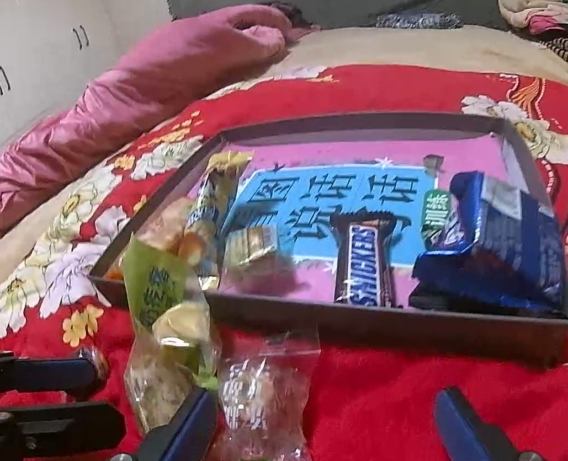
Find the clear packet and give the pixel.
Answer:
(266, 423)

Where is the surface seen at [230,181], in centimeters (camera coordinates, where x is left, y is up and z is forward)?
(4.0, 3.7, 25.0)

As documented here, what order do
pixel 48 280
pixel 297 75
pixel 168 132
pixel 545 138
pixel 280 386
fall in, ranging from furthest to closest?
1. pixel 297 75
2. pixel 168 132
3. pixel 48 280
4. pixel 545 138
5. pixel 280 386

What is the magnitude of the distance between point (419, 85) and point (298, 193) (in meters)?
0.33

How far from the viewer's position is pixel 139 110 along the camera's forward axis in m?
0.72

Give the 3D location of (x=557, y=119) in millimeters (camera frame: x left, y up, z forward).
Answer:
(-326, 162, 306)

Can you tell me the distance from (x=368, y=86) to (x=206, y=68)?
1.587ft

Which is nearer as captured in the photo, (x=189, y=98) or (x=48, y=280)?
(x=48, y=280)

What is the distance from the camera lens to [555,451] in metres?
0.08

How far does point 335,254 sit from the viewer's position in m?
0.21

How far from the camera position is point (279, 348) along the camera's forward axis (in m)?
0.15

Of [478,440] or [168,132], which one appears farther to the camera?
[168,132]

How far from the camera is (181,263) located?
0.17 meters

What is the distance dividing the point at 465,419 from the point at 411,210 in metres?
0.17

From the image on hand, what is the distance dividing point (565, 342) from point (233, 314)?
17.8cm

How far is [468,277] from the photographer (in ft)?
0.38

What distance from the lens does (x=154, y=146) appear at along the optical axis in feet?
1.53

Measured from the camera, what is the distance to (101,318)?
21.4 cm
